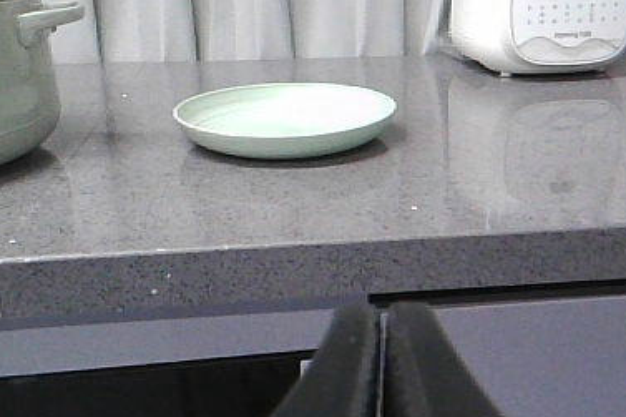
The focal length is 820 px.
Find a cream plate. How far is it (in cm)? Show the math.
Location: (273, 118)
Edge pixels: (178, 121), (387, 121)
Size in the image = 387 - 178 = 209 px
Actual size ~ 17.9 cm
Depth = focal length * actual size / size in the image = 820 * 17.9 / 209 = 70.2 cm
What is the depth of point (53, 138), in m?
0.73
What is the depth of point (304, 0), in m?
1.09
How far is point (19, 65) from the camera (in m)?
0.61
